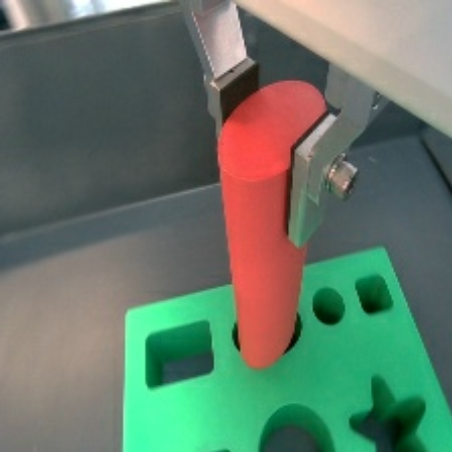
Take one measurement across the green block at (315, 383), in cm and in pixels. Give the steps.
Physical size ≈ 23.3 cm
Opposite edges: (126, 383), (436, 383)
Size in the image = 436 − 126 = 310 px
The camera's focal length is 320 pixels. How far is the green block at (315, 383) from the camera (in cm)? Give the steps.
Depth = focal length × physical size ÷ size in the image = 320 × 23.3 ÷ 310 = 24.1 cm
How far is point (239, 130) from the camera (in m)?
0.122
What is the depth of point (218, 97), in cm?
12.4
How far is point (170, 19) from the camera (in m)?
0.291
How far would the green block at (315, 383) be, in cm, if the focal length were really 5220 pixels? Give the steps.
Depth = focal length × physical size ÷ size in the image = 5220 × 23.3 ÷ 310 = 392.3 cm
